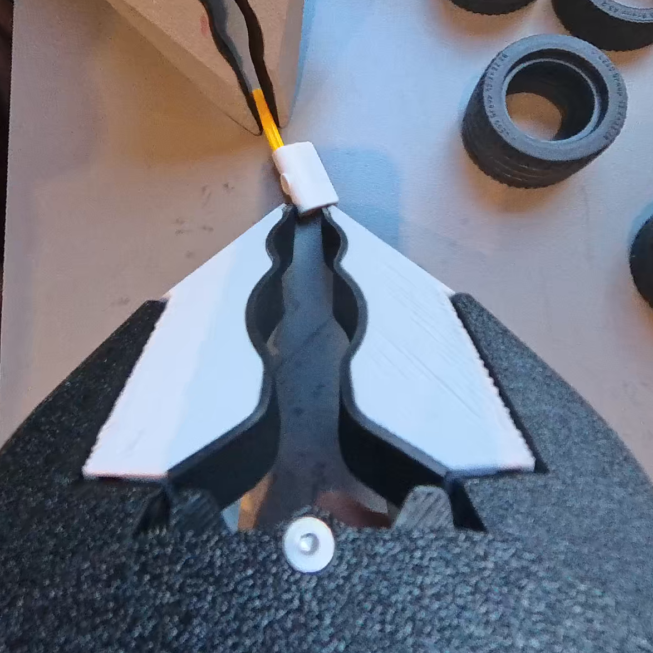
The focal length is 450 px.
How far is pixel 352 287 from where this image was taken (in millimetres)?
101

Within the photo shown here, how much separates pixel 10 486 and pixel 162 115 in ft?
0.445

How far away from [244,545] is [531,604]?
0.102 ft

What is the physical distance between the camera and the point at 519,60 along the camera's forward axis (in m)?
0.127

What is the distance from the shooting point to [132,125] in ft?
0.506

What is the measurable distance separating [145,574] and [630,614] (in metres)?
0.053

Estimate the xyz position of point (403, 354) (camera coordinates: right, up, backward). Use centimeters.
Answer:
(1.4, -0.4, -8.5)

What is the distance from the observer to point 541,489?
6.7 centimetres

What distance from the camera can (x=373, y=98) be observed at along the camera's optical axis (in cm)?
15.1

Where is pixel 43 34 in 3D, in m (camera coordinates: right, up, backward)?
(-0.112, 0.115, -0.157)

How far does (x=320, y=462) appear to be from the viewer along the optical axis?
0.486 feet

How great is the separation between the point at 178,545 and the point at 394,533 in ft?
0.083

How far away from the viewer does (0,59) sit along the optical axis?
179mm

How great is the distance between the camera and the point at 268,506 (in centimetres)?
14.8

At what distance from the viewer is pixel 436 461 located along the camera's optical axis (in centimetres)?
6.9

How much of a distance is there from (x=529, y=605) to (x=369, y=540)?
0.017 meters

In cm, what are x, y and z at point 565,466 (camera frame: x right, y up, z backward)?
(3.4, -1.9, -6.9)
